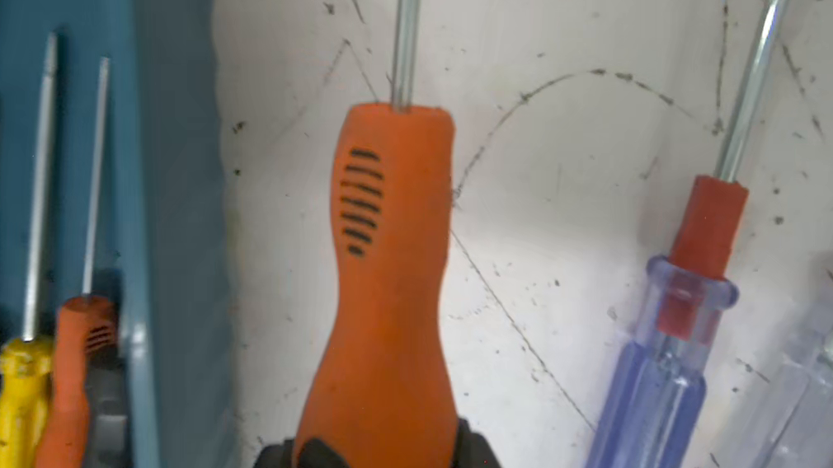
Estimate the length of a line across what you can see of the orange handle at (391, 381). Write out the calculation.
Real size ≈ 2.0 cm
Edges: (317, 371), (450, 390)
Apparent size = √((450 - 317)² + (390 - 371)²) = 134 px
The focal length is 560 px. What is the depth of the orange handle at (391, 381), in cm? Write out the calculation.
Distance = focal length × real size / apparent size = 560 × 2.0 / 134 = 8.4 cm
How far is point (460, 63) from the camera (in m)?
0.162
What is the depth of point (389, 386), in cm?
7.9
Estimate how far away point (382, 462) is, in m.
0.077
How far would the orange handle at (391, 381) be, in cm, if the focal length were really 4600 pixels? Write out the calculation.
Distance = focal length × real size / apparent size = 4600 × 2.0 / 134 = 68.7 cm
